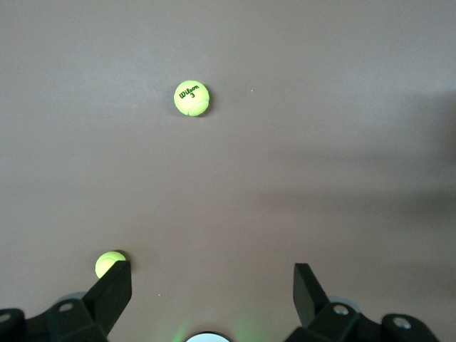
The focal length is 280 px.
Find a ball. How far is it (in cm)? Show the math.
Location: (192, 94)
Edge pixels: (174, 98), (209, 98)
Size in pixels = 209 − 174 = 35 px
Real size ≈ 6.7 cm
Depth = focal length × real size / size in pixels = 280 × 6.7 / 35 = 53.6 cm
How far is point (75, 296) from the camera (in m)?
0.672
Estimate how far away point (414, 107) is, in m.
0.577
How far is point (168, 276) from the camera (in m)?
0.661
